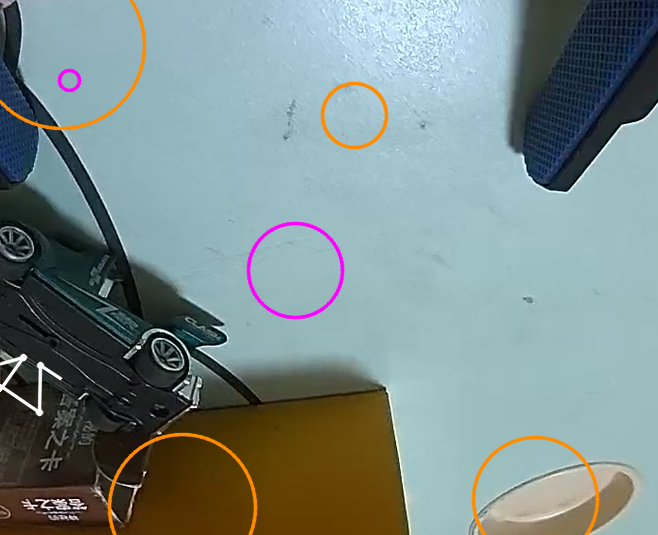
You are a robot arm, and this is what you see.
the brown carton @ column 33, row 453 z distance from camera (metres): 0.136
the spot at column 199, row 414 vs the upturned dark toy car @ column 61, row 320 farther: spot at column 199, row 414
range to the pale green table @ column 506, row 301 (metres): 0.153
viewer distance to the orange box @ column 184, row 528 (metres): 0.137
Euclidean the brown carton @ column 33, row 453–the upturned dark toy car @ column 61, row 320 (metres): 0.047
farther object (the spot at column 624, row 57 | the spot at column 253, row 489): spot at column 253, row 489
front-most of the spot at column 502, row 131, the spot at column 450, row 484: spot at column 502, row 131
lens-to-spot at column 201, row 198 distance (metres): 0.129
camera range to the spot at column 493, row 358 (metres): 0.167
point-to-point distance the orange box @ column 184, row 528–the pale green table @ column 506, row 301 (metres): 0.105
